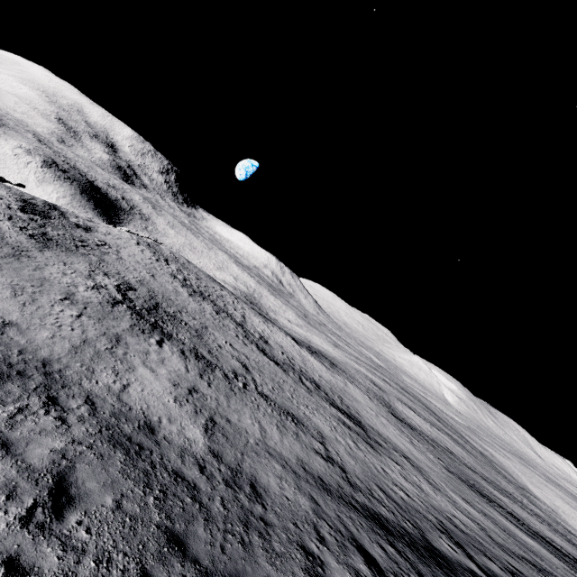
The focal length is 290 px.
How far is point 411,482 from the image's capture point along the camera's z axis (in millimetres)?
20359

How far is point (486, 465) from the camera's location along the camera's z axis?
60.9 metres

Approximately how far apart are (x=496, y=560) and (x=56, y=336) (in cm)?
2423

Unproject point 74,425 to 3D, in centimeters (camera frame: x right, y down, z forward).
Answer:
(-566, 363, 762)

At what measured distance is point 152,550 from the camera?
5508mm

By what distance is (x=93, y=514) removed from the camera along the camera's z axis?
5.55 meters

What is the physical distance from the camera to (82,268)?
67.9ft

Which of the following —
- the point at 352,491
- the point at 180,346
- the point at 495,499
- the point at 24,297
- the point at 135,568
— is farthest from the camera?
the point at 495,499

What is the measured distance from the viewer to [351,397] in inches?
1484

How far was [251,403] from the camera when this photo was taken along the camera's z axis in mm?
16312

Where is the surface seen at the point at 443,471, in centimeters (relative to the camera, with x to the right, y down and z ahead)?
(1639, 1935, 3058)

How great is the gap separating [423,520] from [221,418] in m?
12.0

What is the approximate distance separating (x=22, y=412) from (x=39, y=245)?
17.4m

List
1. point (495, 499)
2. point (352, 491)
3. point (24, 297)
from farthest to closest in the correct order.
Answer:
1. point (495, 499)
2. point (352, 491)
3. point (24, 297)

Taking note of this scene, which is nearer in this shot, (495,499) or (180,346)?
(180,346)

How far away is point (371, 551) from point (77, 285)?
19243 mm

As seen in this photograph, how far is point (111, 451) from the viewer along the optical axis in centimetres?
746

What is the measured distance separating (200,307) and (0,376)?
925 inches

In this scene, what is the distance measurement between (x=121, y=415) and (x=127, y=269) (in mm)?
21524

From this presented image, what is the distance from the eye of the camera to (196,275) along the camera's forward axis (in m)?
47.6

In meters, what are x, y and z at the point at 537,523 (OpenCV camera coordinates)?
(31.51, 29.69, 36.47)

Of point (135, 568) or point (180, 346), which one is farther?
point (180, 346)

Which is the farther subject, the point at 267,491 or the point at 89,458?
the point at 267,491
